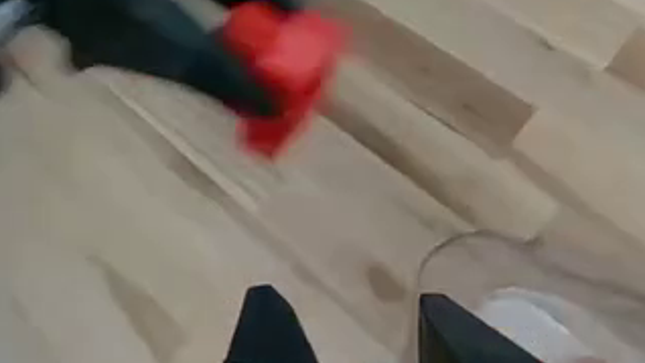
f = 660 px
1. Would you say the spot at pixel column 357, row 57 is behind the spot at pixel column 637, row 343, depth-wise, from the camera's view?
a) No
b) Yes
b
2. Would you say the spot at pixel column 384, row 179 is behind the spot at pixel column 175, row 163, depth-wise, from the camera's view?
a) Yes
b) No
b
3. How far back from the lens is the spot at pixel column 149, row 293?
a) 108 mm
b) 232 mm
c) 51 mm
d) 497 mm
d
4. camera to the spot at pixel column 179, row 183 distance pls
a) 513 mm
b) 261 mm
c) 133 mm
a
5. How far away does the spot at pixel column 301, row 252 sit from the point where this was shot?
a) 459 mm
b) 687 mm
a
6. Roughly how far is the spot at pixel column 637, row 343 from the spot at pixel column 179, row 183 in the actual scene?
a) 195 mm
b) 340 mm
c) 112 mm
b
